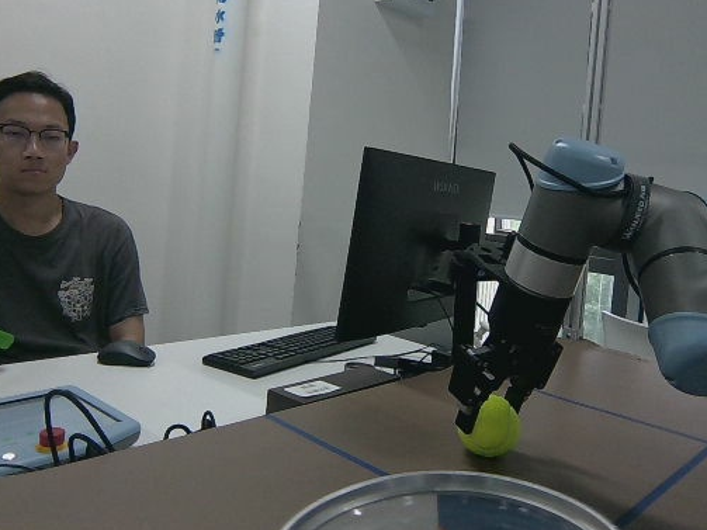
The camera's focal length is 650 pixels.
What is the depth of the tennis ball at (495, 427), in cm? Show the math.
Physical span ≈ 6.3 cm
Endpoints: (472, 452), (513, 409)
Apparent span = √((513 − 472)² + (452 − 409)²) = 59 px
Depth = focal length × physical span ÷ apparent span = 650 × 6.3 ÷ 59 = 69.4 cm
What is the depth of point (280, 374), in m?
1.279
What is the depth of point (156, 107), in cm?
258.5
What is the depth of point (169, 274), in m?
2.678
